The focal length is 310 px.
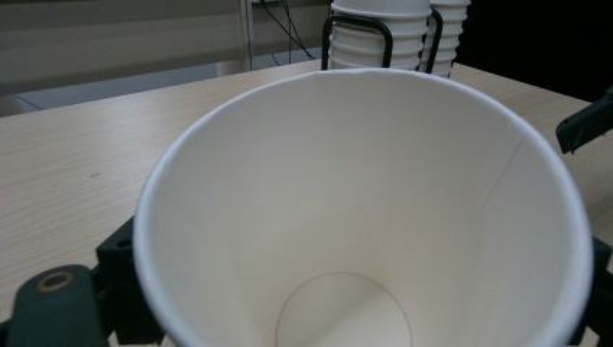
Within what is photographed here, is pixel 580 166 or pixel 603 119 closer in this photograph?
pixel 603 119

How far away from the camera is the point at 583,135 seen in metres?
0.230

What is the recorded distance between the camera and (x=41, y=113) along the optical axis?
407mm

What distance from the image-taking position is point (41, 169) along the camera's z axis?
30.3 cm

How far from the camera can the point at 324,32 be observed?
28.9 cm

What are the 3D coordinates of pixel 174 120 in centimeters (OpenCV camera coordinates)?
(-16.6, -6.7, 39.2)

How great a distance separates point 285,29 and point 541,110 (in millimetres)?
1614

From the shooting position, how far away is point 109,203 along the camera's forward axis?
26.6cm

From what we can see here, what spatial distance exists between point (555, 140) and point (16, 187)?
550 millimetres

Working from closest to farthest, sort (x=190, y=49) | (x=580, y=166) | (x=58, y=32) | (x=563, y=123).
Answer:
(x=563, y=123), (x=580, y=166), (x=58, y=32), (x=190, y=49)

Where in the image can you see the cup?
(362,203)

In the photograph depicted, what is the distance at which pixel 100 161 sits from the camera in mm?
317

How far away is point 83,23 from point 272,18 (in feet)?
2.899

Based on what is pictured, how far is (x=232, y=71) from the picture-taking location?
1.848 metres

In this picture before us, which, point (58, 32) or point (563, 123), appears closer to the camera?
point (563, 123)

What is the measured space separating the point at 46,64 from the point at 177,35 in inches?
21.06

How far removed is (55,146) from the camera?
0.338 m

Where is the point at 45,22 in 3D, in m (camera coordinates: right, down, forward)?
(-1.008, -0.585, 1.204)
